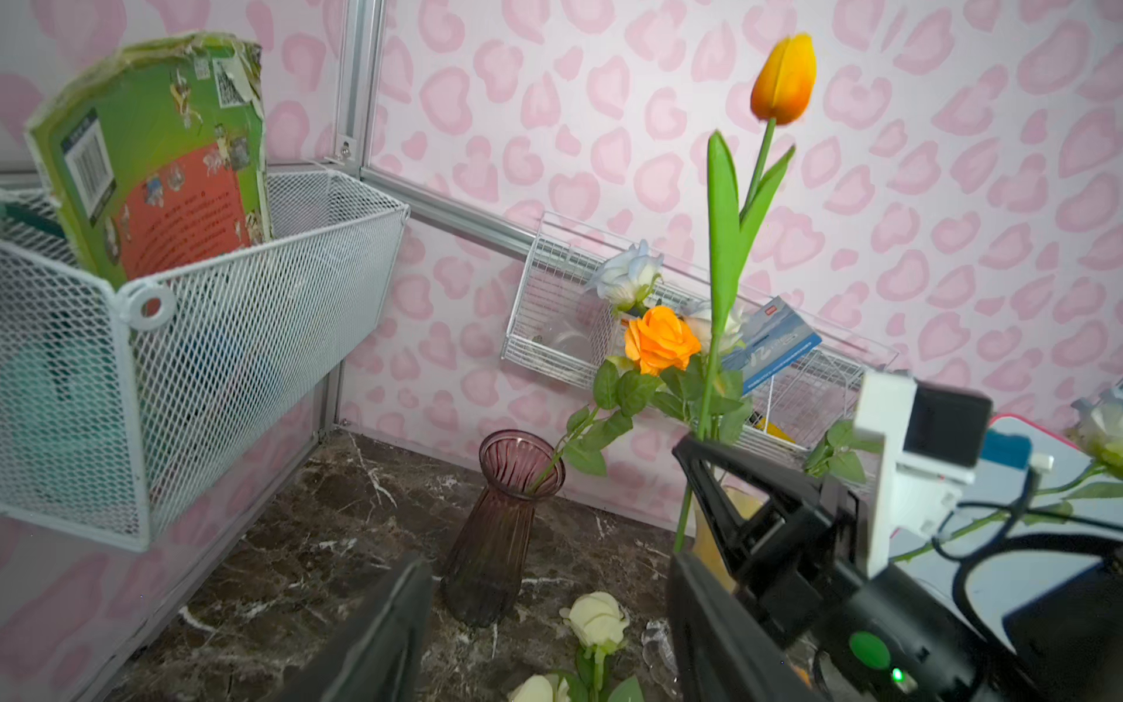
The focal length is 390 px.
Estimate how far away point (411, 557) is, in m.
0.086
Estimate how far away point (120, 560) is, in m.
0.383
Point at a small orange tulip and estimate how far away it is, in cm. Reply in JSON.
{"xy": [785, 81], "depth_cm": 23.1}
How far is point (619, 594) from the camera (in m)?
0.583
